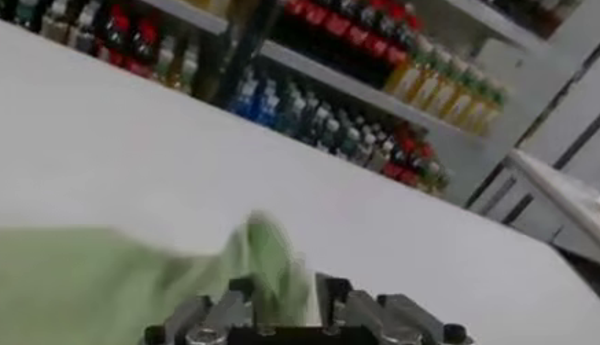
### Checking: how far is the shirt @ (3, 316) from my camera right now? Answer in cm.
About 22.1 cm

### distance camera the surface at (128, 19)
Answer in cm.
About 120.0 cm

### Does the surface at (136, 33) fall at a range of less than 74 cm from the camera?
No

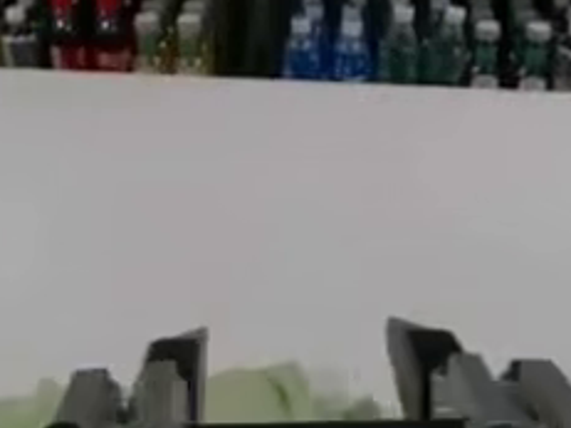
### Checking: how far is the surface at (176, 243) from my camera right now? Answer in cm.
About 42.8 cm

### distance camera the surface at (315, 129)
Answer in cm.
About 53.0 cm

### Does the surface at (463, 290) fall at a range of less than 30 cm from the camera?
No

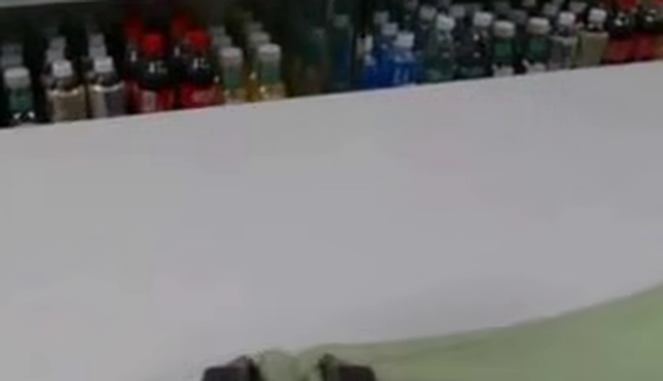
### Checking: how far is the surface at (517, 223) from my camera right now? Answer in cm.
About 33.6 cm

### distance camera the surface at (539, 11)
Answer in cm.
About 146.7 cm

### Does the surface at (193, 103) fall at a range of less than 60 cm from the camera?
No

